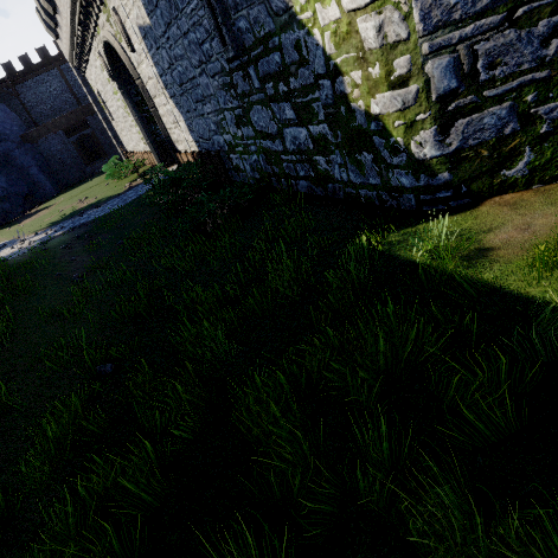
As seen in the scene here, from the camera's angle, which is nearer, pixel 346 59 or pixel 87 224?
pixel 346 59

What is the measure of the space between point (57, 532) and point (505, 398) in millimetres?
4314

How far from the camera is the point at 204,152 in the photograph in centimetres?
1475

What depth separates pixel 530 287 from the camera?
14.5 ft

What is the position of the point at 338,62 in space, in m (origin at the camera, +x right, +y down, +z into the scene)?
(0.92, -3.50, 6.45)

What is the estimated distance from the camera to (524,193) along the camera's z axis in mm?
6047

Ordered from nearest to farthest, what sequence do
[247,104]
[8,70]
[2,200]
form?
[247,104]
[2,200]
[8,70]

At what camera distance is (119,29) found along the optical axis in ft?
48.7

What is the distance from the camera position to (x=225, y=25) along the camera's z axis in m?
8.47

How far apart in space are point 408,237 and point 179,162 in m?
14.6

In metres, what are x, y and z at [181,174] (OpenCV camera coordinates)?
(-3.29, -3.45, 12.58)

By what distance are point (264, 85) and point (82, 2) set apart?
14147 millimetres

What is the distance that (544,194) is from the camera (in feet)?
19.1

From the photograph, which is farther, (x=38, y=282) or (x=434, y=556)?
(x=38, y=282)

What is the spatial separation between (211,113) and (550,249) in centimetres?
1032

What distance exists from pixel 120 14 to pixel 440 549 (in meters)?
18.0

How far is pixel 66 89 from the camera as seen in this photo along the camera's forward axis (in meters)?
41.3

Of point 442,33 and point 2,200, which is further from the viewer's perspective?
point 2,200

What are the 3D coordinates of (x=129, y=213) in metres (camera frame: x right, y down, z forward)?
(-6.41, -2.76, 15.80)

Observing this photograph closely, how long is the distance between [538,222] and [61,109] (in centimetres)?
4925

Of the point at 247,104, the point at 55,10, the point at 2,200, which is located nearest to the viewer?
the point at 247,104

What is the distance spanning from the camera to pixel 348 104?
6.77m

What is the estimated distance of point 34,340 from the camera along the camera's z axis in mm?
6838
